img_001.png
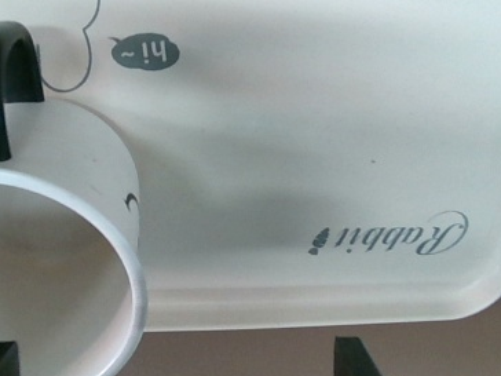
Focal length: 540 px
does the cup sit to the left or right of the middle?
left
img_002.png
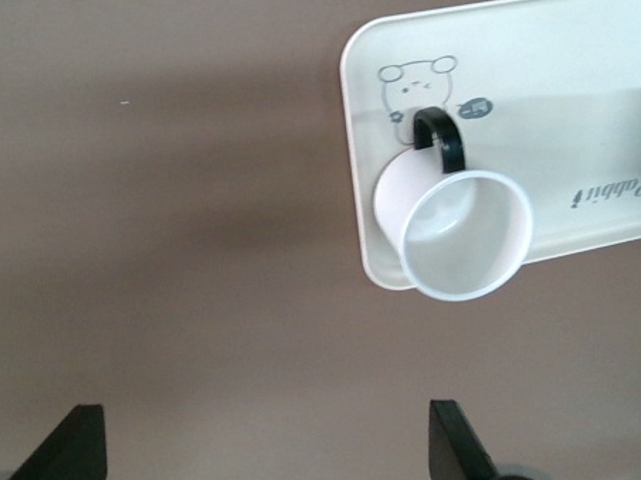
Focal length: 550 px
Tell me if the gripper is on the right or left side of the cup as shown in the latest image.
left
